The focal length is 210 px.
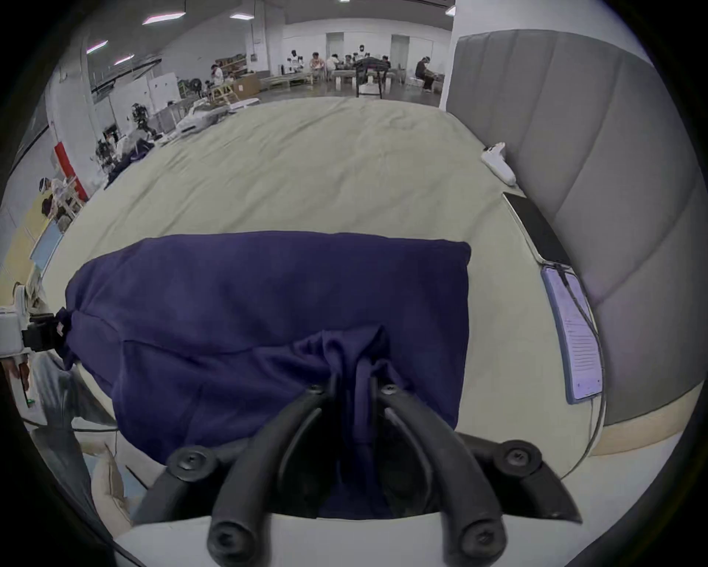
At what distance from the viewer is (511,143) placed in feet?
0.964

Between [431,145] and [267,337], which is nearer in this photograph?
[267,337]

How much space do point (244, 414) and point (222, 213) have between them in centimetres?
23.2

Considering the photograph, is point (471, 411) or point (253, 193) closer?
point (471, 411)

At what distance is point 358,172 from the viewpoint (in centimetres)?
26.8

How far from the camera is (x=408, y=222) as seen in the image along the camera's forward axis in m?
0.214

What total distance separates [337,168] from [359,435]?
12.11 inches

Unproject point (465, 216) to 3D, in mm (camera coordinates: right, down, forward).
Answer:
(138, -83, 226)

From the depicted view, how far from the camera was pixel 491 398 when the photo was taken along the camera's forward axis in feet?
0.397

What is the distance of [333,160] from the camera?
0.289 meters

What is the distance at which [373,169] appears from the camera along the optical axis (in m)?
0.275

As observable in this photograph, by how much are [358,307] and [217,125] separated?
876 millimetres

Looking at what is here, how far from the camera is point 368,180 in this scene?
0.847 ft

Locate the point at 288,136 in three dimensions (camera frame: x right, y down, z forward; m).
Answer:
(-0.137, -0.309, 0.356)

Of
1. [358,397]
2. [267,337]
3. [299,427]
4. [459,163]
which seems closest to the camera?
[299,427]

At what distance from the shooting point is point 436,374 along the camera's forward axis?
112 millimetres

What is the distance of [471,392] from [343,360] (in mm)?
100

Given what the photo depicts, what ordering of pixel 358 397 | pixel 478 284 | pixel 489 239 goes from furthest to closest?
pixel 489 239 > pixel 478 284 > pixel 358 397

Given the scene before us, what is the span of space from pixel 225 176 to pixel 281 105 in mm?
605

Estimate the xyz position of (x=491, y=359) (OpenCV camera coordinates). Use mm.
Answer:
(110, 60, 137)

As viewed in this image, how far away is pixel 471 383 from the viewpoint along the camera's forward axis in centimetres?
12.9

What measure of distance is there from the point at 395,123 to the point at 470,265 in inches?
17.60

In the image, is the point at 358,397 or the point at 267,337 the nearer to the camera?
the point at 358,397
